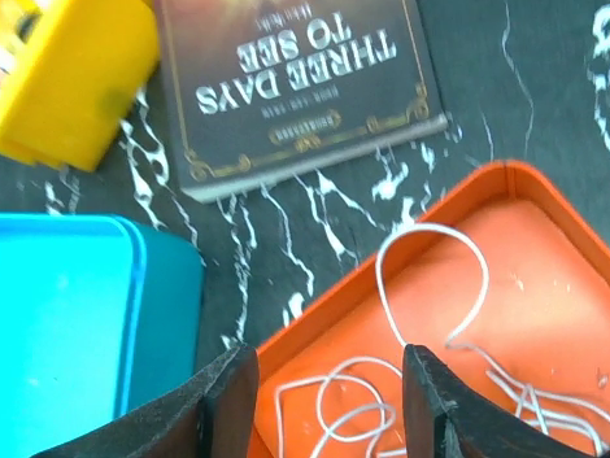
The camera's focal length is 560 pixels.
- the light blue tray at x=27, y=315 offset from gripper (L/R) (metres): left 0.195
- left/right shift for the orange tray at x=574, y=328 (metres): right 0.109
